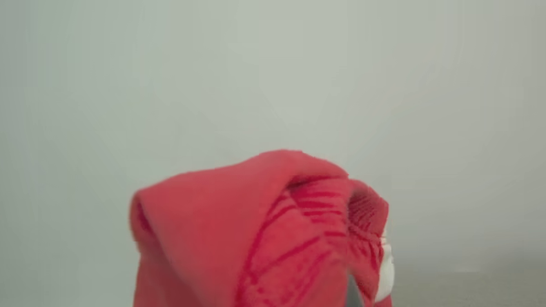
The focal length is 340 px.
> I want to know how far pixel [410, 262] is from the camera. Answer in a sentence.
It's 0.691 m away.
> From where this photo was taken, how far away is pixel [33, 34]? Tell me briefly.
Estimated at 0.553 m.
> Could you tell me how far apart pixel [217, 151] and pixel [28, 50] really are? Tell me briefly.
About 0.323 m apart.
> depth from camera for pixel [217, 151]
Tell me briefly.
Looks like 0.613 m.
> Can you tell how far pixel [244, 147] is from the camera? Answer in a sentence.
It's roughly 0.612 m from the lens.
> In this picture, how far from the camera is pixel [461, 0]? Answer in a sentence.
I'd say 0.547 m.
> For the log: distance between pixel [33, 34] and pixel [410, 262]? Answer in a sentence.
It's about 0.792 m.
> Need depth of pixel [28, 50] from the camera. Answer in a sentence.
I'd say 0.559 m.
